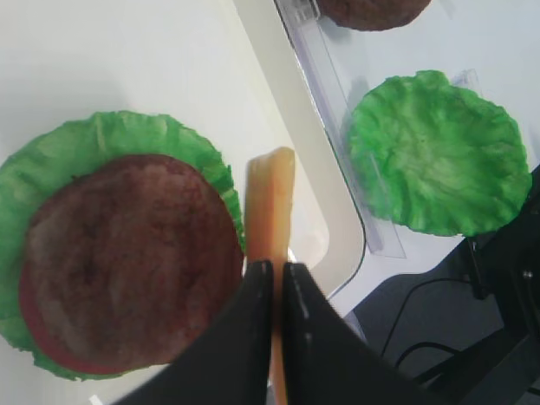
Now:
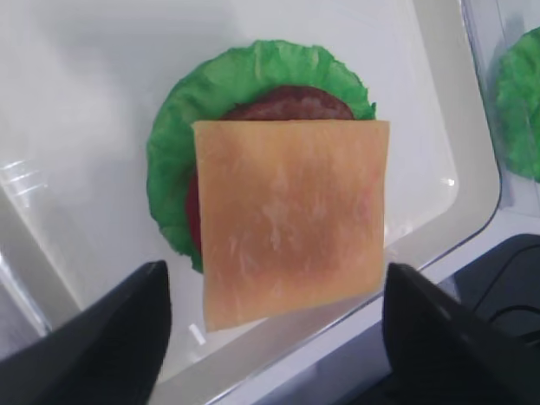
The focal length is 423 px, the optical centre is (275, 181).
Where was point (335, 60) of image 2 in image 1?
[184, 127]
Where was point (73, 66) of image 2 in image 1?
out of view
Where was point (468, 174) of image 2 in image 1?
[336, 224]
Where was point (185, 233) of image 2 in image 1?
[23, 324]
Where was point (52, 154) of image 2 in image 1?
out of view
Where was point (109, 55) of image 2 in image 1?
out of view
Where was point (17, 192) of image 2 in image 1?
out of view
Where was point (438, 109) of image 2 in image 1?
[300, 166]
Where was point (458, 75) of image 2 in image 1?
[311, 134]
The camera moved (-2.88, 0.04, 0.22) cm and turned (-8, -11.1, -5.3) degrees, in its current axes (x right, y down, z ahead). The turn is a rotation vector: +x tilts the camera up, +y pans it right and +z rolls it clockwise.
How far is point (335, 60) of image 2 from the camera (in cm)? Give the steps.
Match in image 1: (184, 127)
Lens distortion: small
With the camera's turn undone = (184, 127) rotated by (8, 11.1, 5.3) degrees = (274, 63)
Disparity in x = 274 − 335 = -61 px
Pixels from centre = 274 − 275 = -1 px
Depth = (focal length × move right − pixels from centre × move ahead) / disparity = (423 × (-2.88) − (-1) × 0.22) / (-61) = (-1218.24 − (-0.22)) / (-61) = -1218.02 / (-61) = 20.0 cm
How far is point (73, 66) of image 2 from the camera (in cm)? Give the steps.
Match in image 1: out of view, so can't triangulate
Depth ≈ 18.7 cm
